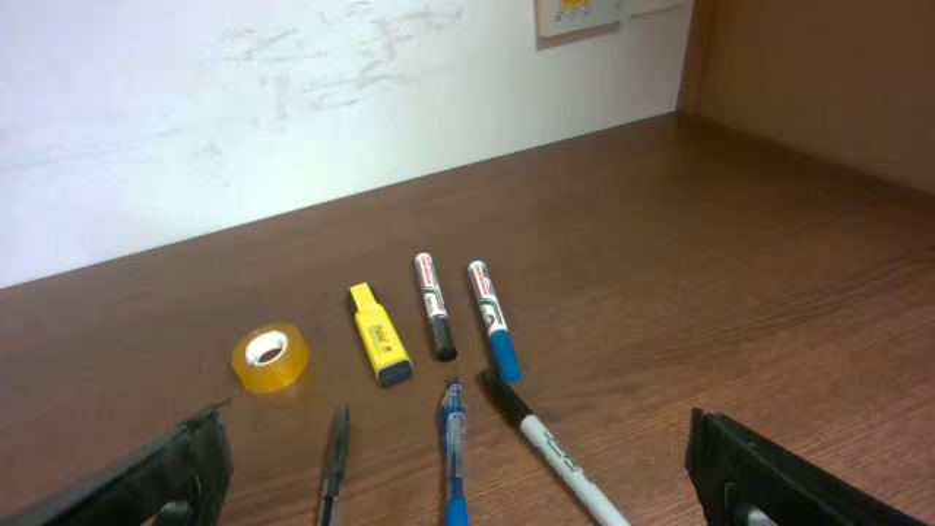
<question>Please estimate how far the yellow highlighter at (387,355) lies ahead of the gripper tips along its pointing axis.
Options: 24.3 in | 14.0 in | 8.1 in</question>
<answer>8.1 in</answer>
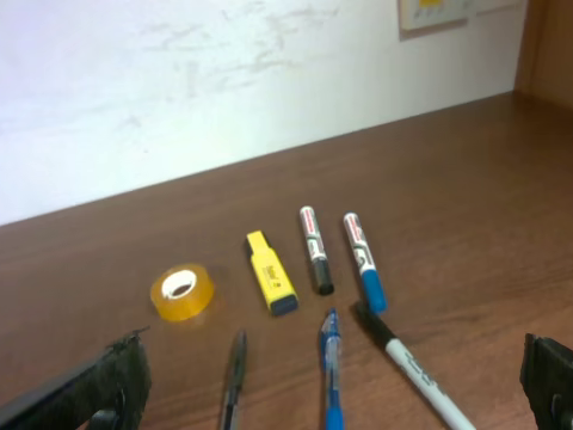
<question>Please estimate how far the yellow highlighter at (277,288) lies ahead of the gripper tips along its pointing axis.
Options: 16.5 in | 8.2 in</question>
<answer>8.2 in</answer>
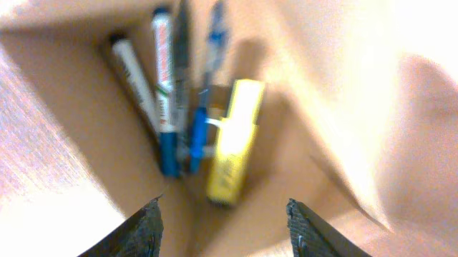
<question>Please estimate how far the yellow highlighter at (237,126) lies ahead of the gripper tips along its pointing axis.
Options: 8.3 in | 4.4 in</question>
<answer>4.4 in</answer>
